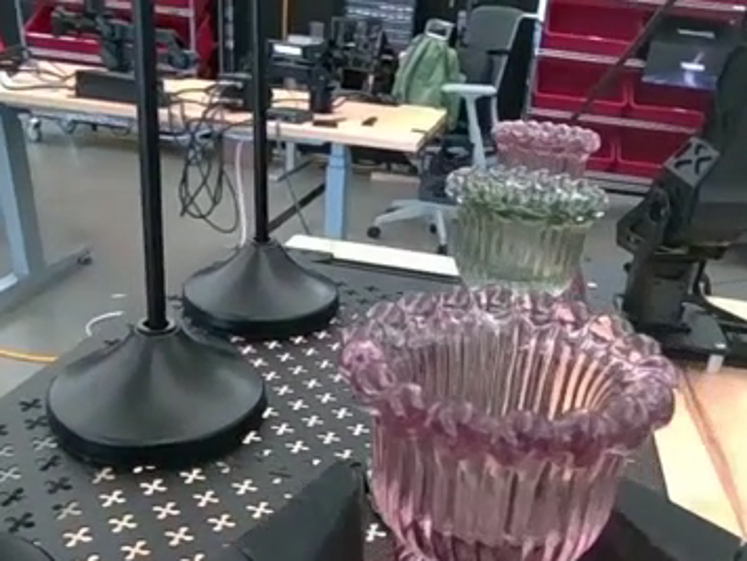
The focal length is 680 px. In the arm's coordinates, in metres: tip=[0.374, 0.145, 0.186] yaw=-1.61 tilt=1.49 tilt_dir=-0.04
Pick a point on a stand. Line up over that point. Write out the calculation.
Stand: at (158, 400)
Going straight down, the gripper lands at: (471, 494)
Gap right in the picture ≈ -0.083 m
Gap up in the picture ≈ 0.089 m
Picture right, in the arm's axes = (cos(yaw), sin(yaw)) = (cos(-1.61), sin(-1.61)) = (-0.039, -0.999)
Picture up, in the arm's axes = (-sin(yaw), cos(yaw)) = (0.999, -0.039)
Move = gap right * picture right + gap up * picture up = -0.083 * (-0.039, -0.999) + 0.089 * (0.999, -0.039) = (0.092, 0.079) m
New position = tip + move = (0.374, 0.145) + (0.092, 0.079) = (0.466, 0.224) m
Distance to move = sqrt(0.092^2 + 0.079^2) = 0.121 m
Lined up already (within 0.02 m)? 0.121 >= 0.02, so no
